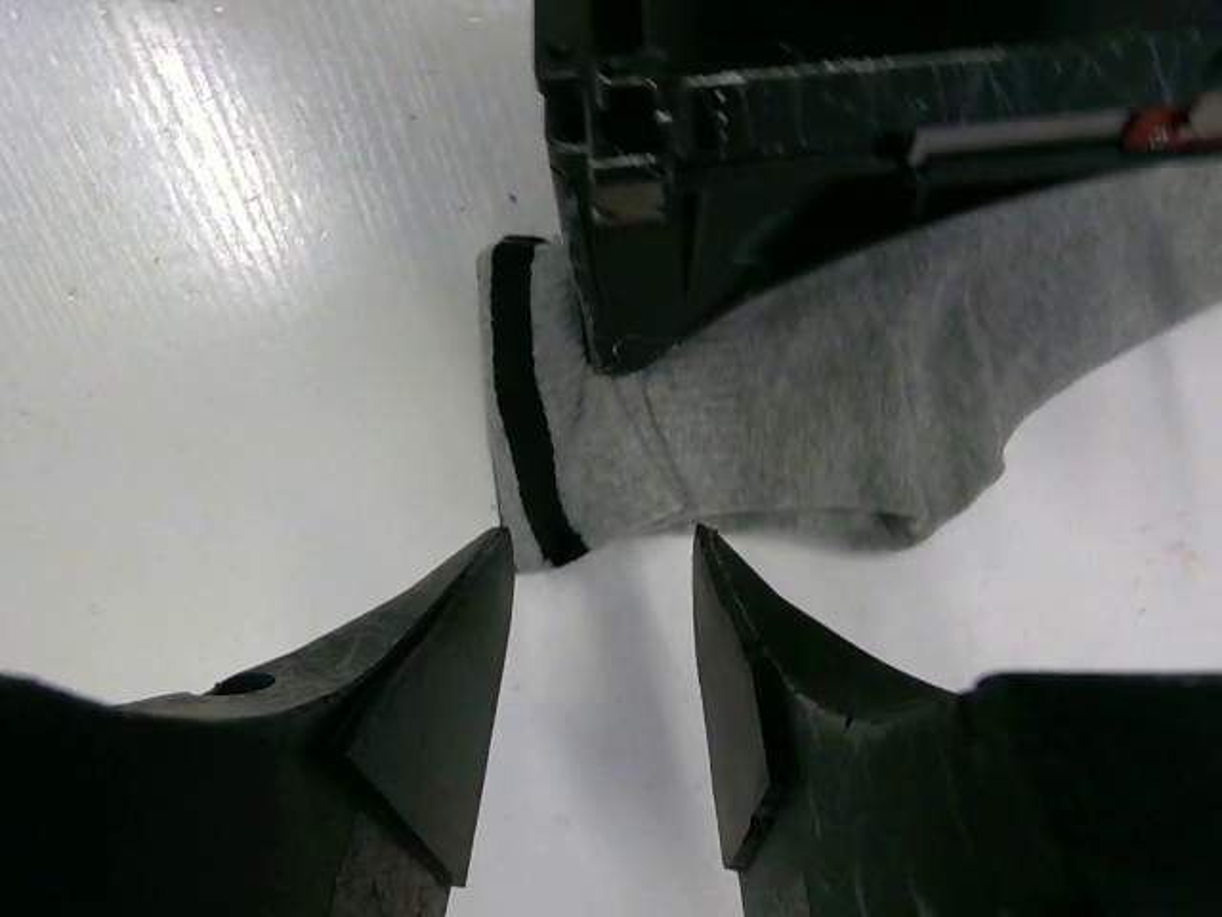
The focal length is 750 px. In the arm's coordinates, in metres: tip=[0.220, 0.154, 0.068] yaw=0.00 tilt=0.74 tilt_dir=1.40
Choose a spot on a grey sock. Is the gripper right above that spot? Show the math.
Grey sock: pixel (850, 405)
Spot straight below the gripper: (578, 491)
Error right in the picture ≈ 0.076 m
Error up in the picture ≈ 0.022 m
Picture right, in the arm's axes = (cos(yaw), sin(yaw)) = (cos(0.00), sin(0.00)) = (1.000, 0.000)
Picture up, in the arm's axes = (-sin(yaw), cos(yaw)) = (0.000, 1.000)
Move = error right * picture right + error up * picture up = 0.076 * (1.000, 0.000) + 0.022 * (0.000, 1.000) = (0.076, 0.022) m
Target = tip + move = (0.220, 0.154) + (0.076, 0.022) = (0.296, 0.176) m
Length of the move = sqrt(0.076^2 + 0.022^2) = 0.079 m
Lined up (within 0.02 m)? 0.079 >= 0.02, so no
